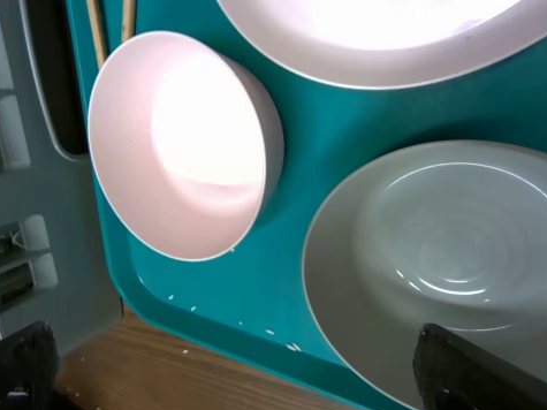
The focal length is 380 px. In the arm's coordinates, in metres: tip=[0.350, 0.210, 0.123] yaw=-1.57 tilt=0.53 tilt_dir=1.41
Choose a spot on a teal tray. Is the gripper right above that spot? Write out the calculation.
Teal tray: pixel (527, 103)
Where the gripper would land: (336, 224)
Gap right in the picture ≈ 0.062 m
Gap up in the picture ≈ 0.054 m
Picture right, in the arm's axes = (cos(yaw), sin(yaw)) = (cos(-1.57), sin(-1.57)) = (0.001, -1.000)
Picture up, in the arm's axes = (-sin(yaw), cos(yaw)) = (1.000, 0.001)
Move = gap right × picture right + gap up × picture up = 0.062 × (0.001, -1.000) + 0.054 × (1.000, 0.001) = (0.054, -0.062) m
Goal = tip + move = (0.350, 0.210) + (0.054, -0.062) = (0.404, 0.148) m
Distance to move = √(0.054² + (-0.062)²) = 0.082 m
Lined up (within 0.02 m)? 0.082 ≥ 0.02, so no
